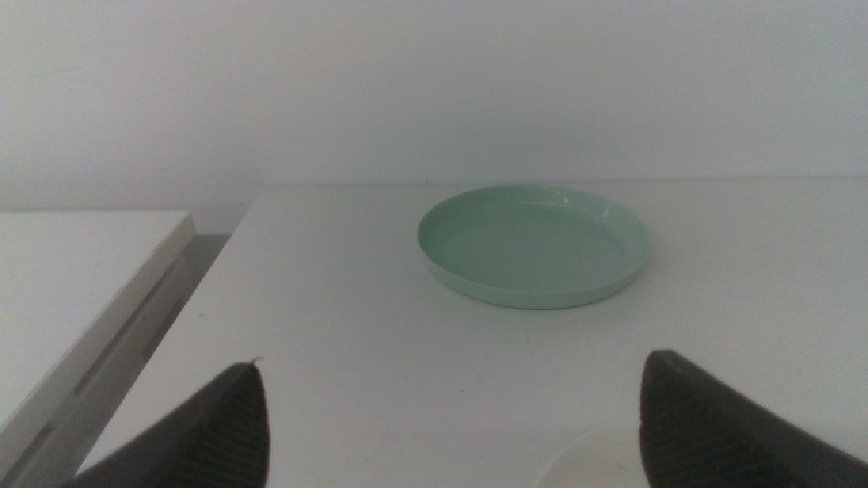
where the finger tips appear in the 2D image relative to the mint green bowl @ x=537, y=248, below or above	below
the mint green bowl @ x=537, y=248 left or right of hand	right
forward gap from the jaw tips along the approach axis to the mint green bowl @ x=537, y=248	15 in
